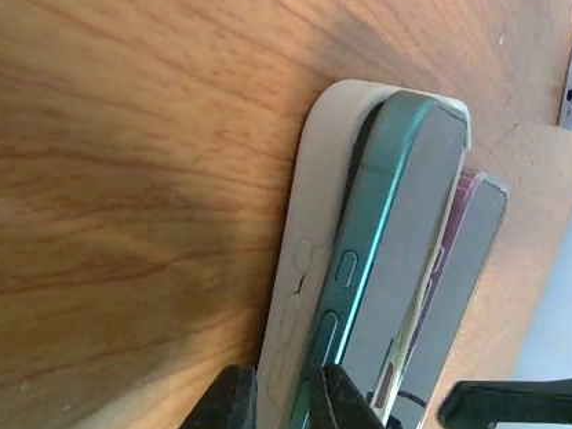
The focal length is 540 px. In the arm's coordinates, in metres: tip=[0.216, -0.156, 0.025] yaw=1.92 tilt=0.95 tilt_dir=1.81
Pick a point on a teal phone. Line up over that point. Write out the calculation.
Teal phone: pixel (407, 112)
Going straight down, the gripper lands at: (202, 351)
Gap right in the image ≈ 0.033 m
Gap up in the image ≈ 0.043 m
Image right, in the arm's axes = (cos(yaw), sin(yaw)) = (cos(1.92), sin(1.92)) = (-0.342, 0.940)
Image up, in the arm's axes = (-sin(yaw), cos(yaw)) = (-0.940, -0.342)
Move = gap right * image right + gap up * image up = 0.033 * (-0.342, 0.940) + 0.043 * (-0.940, -0.342) = (-0.052, 0.016) m
New position = tip + move = (0.216, -0.156) + (-0.052, 0.016) = (0.164, -0.140) m
Distance to move = sqrt((-0.052)^2 + 0.016^2) = 0.054 m
Lined up to begin with (within 0.02 m)? 0.054 >= 0.02, so no
